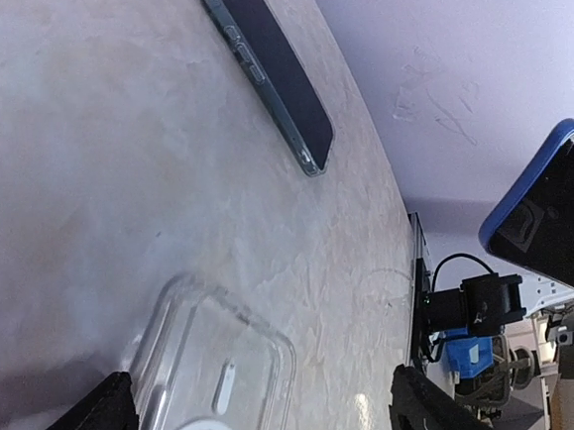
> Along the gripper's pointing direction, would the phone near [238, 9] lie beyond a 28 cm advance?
No.
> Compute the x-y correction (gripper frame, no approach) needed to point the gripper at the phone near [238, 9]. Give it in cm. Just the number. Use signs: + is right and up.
[-1.2, 11.9]
